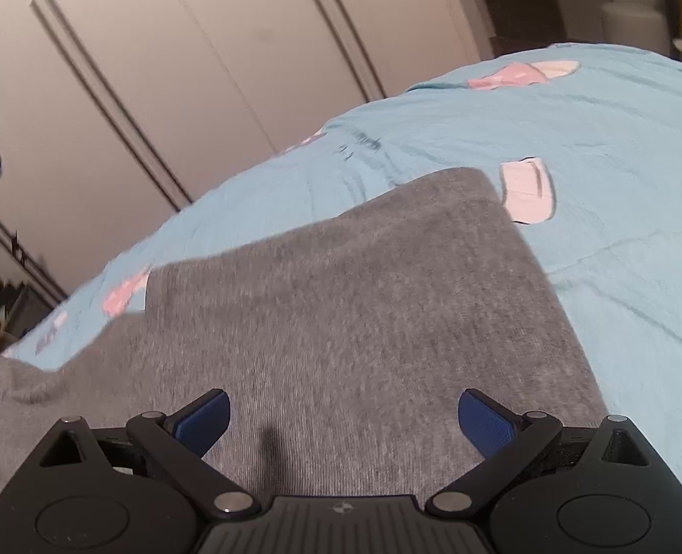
Measured from the camera, the bed at [637, 193] is 18.1 centimetres away.
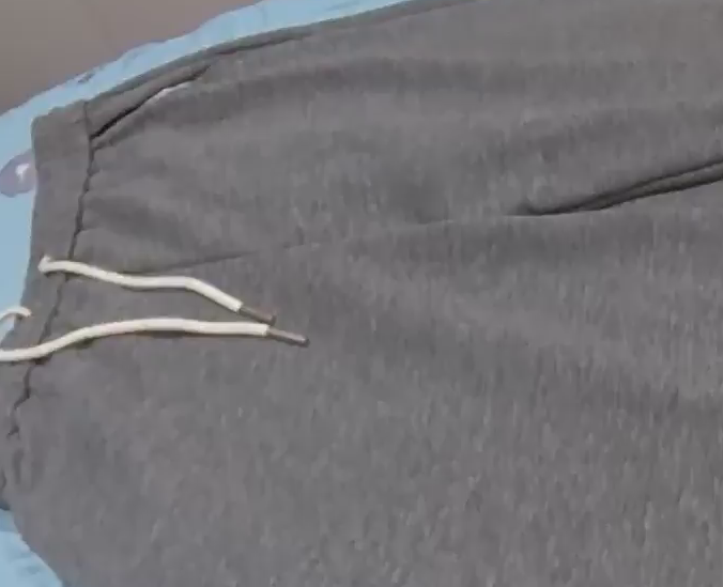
Measured from the camera, the grey pants at [583, 312] is 35.7 centimetres away.
